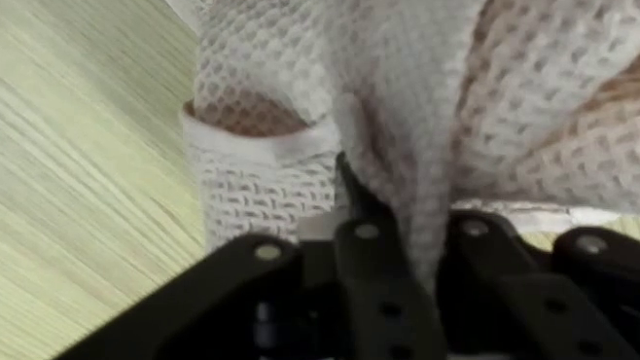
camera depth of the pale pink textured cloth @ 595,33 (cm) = 13
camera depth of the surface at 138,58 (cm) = 30
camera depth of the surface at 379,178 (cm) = 15
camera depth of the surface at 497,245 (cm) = 13
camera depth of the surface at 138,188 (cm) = 34
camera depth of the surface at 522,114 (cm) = 14
